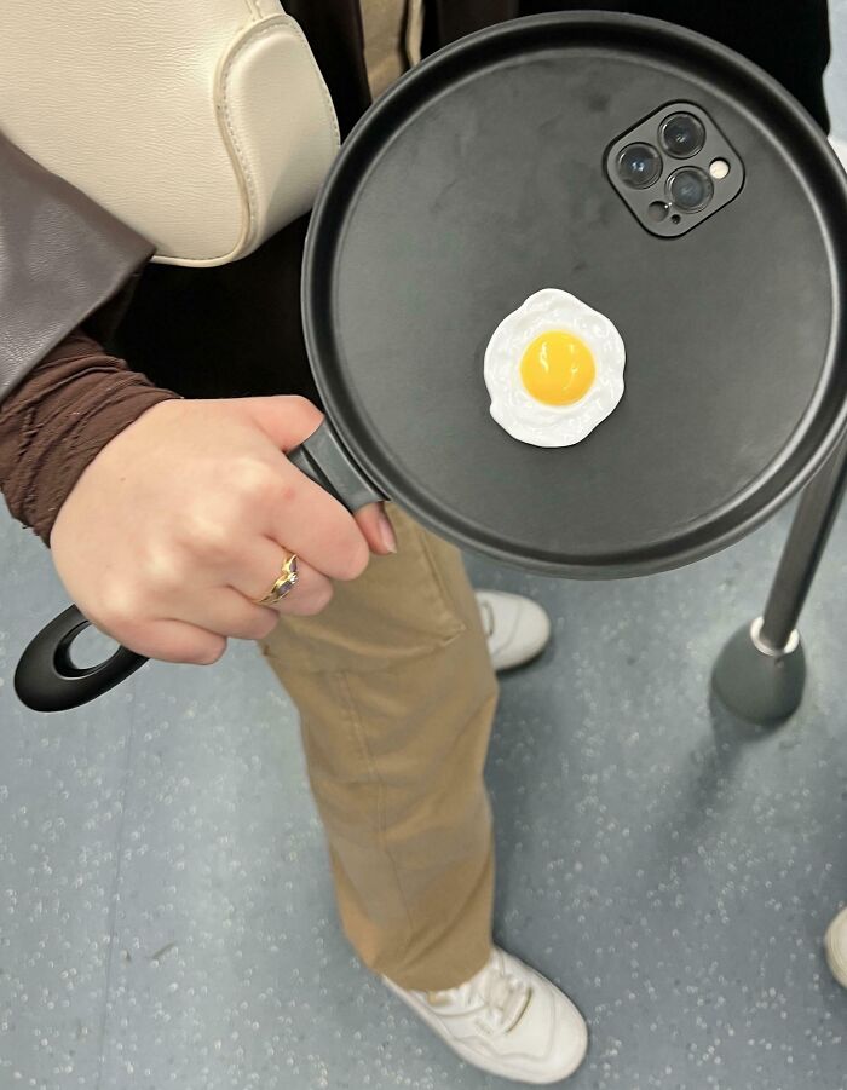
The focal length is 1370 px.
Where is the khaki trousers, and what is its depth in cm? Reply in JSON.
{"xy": [402, 759], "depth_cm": 115.3}
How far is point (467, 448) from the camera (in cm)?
90.6
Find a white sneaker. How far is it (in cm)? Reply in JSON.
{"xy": [507, 1022], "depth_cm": 139.3}
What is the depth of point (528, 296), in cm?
90.8
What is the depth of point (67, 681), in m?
0.92
